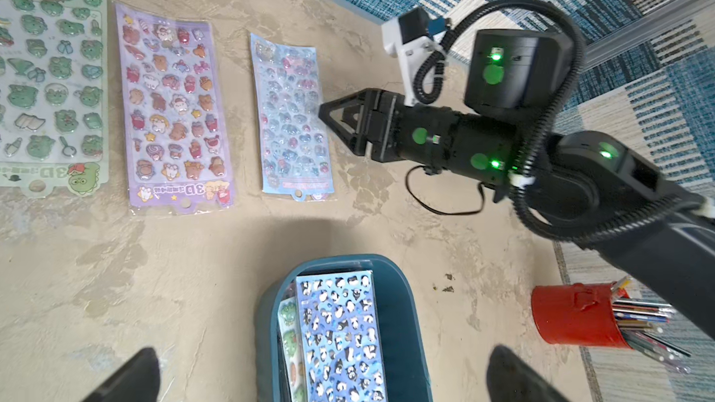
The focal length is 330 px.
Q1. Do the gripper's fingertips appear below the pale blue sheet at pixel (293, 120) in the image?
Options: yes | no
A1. yes

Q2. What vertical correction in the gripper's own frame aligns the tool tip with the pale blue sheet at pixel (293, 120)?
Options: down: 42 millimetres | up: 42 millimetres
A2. down: 42 millimetres

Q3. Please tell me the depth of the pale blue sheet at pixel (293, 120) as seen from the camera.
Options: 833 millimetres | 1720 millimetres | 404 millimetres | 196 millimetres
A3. 404 millimetres

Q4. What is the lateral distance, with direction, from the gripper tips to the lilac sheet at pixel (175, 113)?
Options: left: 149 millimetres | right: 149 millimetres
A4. left: 149 millimetres

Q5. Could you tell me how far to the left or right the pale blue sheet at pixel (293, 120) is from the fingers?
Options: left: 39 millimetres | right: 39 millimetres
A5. left: 39 millimetres

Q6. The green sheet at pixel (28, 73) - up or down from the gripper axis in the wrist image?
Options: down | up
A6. up

